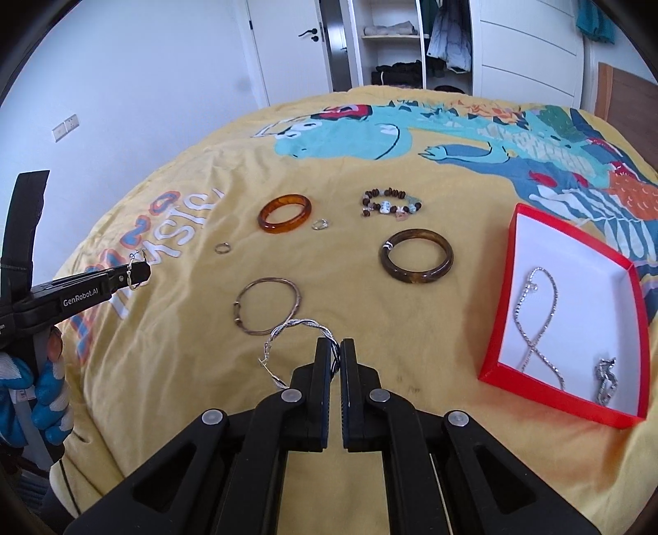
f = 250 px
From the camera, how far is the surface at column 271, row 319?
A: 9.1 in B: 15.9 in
A: 9.1 in
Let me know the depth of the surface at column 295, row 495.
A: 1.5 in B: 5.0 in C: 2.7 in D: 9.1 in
B: 5.0 in
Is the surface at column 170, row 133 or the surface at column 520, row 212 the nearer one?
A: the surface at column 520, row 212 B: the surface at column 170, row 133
A: the surface at column 520, row 212
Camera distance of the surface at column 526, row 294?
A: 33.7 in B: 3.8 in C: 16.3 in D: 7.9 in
D: 7.9 in
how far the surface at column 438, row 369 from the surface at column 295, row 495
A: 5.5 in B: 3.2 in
A: 5.5 in
